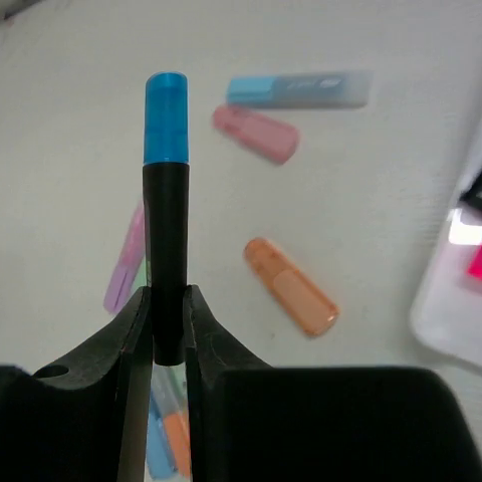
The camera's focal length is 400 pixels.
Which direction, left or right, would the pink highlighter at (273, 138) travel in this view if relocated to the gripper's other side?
Left
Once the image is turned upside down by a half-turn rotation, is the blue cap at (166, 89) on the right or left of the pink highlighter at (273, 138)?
Right
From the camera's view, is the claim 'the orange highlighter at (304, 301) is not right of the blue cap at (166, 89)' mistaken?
Yes
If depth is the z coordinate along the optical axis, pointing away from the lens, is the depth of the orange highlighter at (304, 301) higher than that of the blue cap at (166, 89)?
Yes
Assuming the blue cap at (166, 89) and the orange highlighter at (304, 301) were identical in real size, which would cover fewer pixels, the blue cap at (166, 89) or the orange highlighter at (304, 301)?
The orange highlighter
